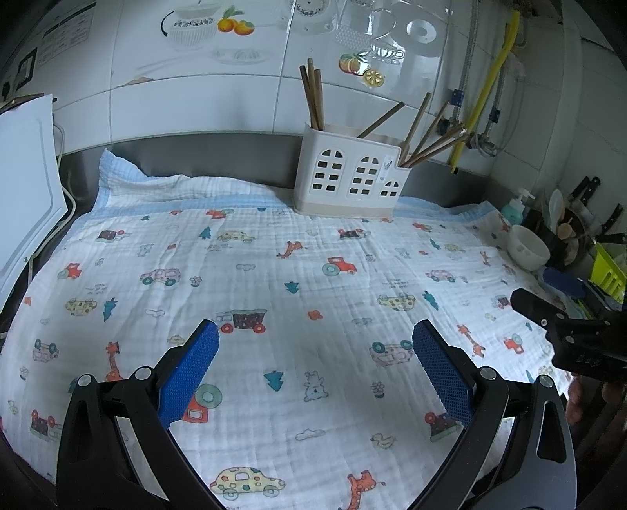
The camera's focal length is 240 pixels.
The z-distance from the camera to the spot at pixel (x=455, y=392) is 63 mm.
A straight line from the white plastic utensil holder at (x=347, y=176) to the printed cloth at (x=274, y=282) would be 205 mm long.
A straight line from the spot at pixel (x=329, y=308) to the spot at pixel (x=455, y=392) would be 188 mm long.
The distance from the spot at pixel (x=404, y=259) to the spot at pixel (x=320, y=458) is 288 mm.
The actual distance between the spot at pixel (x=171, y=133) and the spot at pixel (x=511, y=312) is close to 649 mm.
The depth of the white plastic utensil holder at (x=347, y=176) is 362 mm.
